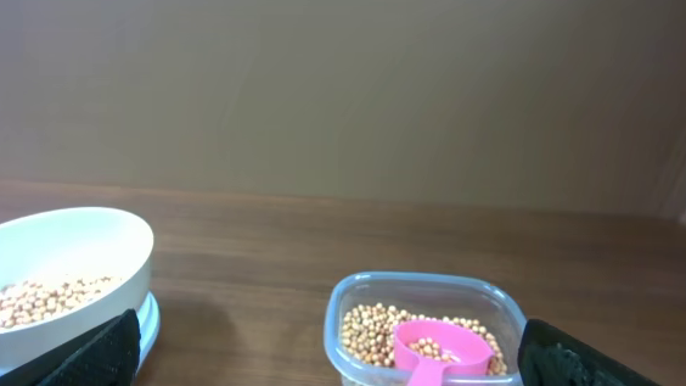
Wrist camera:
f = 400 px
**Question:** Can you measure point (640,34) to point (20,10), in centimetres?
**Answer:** roughly 86.6cm

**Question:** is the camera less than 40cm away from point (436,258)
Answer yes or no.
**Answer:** no

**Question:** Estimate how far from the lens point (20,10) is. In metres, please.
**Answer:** roughly 0.543m

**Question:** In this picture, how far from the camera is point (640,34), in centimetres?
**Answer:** roughly 54.4cm

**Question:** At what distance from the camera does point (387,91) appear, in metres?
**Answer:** roughly 0.585m

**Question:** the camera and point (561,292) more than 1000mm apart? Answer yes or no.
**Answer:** no

